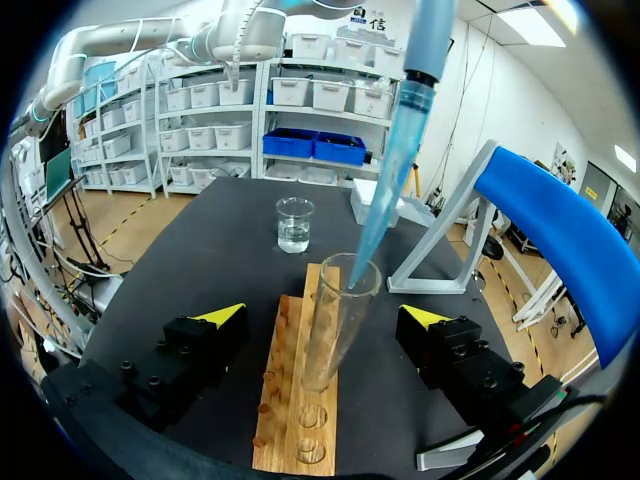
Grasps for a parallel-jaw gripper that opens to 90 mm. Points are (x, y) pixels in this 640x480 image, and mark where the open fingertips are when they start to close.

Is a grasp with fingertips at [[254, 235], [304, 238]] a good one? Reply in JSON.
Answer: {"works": false, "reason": "slips"}

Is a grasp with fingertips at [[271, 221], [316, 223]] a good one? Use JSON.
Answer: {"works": true}

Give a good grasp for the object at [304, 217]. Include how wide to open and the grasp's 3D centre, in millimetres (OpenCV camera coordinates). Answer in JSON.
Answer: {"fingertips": [[270, 221], [317, 223]], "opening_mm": 84, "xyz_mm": [-54, -20, 371]}

